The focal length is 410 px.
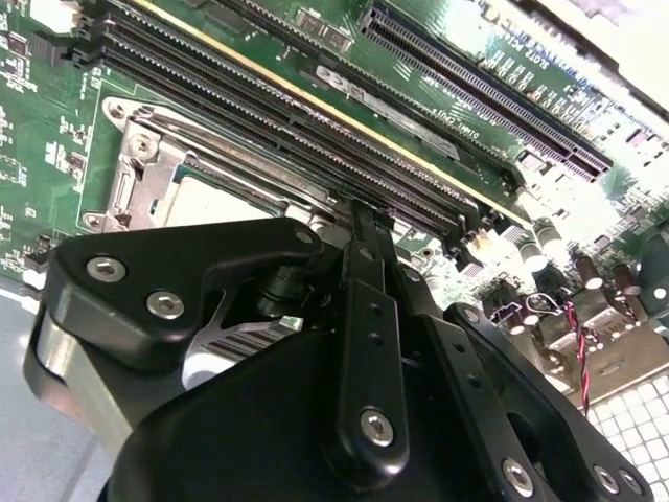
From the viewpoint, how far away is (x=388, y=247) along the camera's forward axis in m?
0.141

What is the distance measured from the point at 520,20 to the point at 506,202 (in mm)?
74

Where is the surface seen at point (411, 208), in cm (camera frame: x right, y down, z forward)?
(2.9, -1.5, 15.2)

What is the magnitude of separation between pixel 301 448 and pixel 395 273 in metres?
0.070

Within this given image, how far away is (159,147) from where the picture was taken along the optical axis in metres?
0.141

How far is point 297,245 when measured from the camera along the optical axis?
0.352ft

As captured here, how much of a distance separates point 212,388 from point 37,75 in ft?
0.429

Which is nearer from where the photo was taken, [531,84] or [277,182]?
[531,84]

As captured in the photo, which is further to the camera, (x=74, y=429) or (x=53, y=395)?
(x=74, y=429)

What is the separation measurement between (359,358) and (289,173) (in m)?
0.090

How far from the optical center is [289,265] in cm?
10.4

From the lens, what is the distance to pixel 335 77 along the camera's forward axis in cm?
11.4

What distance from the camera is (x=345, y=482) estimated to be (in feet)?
0.198

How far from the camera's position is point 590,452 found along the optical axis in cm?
8.2

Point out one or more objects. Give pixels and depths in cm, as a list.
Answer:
- cpu (204,204): 15.3 cm

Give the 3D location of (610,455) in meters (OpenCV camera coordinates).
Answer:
(0.057, 0.042, 0.084)

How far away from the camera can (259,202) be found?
6.02 inches

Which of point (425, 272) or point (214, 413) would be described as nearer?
point (214, 413)
